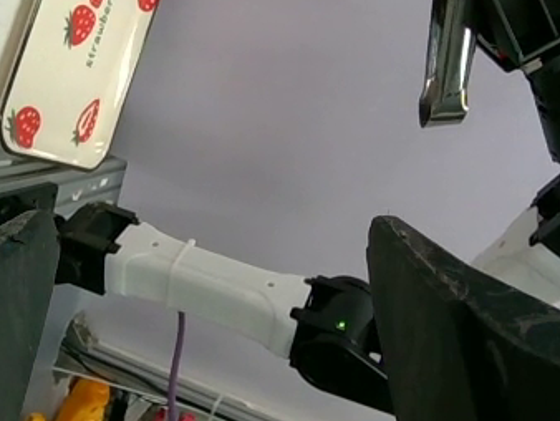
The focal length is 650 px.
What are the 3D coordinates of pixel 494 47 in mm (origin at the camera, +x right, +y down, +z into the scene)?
(120, -92, 367)

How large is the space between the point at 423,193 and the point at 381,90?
0.147 m

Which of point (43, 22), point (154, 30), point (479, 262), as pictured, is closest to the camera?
point (479, 262)

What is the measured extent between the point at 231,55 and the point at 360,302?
43.4cm

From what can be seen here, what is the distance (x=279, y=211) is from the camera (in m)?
0.924

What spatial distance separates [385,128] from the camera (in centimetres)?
87.4

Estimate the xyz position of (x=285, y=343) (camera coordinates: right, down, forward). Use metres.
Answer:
(0.005, 0.121, 0.612)

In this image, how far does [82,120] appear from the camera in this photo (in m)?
0.781

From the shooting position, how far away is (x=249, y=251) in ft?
3.096

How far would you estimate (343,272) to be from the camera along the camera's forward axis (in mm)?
924

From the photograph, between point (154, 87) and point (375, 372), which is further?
point (154, 87)

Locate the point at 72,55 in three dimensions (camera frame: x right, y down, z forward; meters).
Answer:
(-0.234, -0.174, 0.708)

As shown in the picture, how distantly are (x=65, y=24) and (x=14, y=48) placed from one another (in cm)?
8.7

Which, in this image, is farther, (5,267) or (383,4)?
(383,4)

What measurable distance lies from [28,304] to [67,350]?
0.901 m

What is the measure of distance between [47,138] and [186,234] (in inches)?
11.72

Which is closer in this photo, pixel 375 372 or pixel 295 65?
pixel 375 372

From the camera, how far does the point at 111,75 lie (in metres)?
0.817

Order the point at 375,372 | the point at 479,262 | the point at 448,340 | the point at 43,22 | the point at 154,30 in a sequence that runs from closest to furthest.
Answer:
the point at 448,340
the point at 479,262
the point at 375,372
the point at 43,22
the point at 154,30

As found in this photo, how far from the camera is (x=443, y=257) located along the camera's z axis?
116 mm

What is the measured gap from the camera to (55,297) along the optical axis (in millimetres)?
877

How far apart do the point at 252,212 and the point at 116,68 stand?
0.277 meters

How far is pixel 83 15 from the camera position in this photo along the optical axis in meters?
0.703
